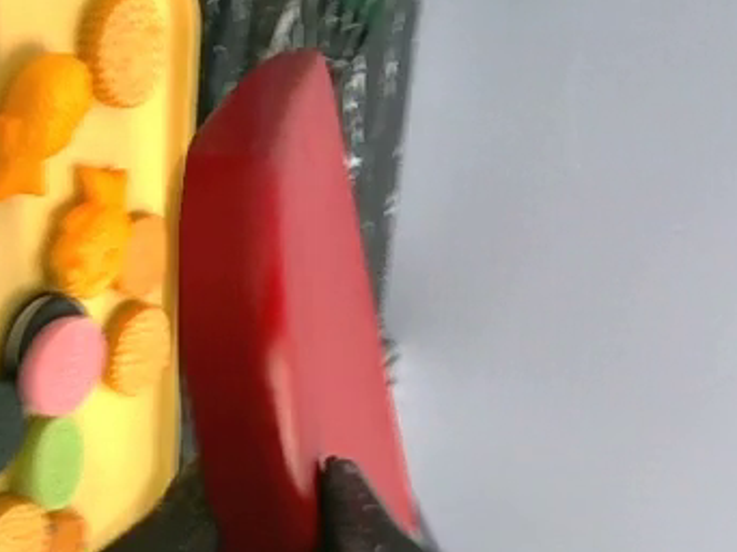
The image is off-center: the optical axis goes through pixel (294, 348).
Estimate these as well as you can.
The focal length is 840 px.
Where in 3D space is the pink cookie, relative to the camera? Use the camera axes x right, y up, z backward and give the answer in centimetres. -9.9, -0.6, -36.1
